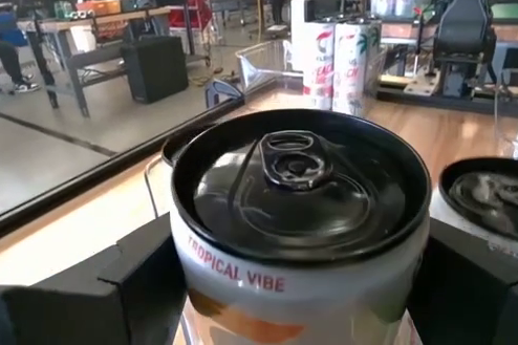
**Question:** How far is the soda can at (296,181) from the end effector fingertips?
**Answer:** 3.4 cm

